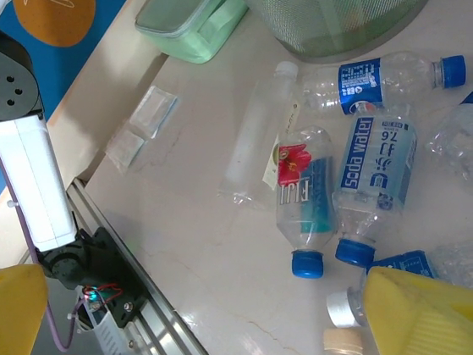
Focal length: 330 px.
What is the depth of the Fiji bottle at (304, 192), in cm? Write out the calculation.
Real size ≈ 16.4 cm
Opposite edges: (301, 129), (309, 278)
Size in the image = √((309 - 301)² + (278 - 129)²) = 149 px
Depth = focal length × real size / size in the image = 330 × 16.4 / 149 = 36.3 cm
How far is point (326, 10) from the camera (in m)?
0.378
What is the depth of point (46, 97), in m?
0.698
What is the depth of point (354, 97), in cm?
35.9
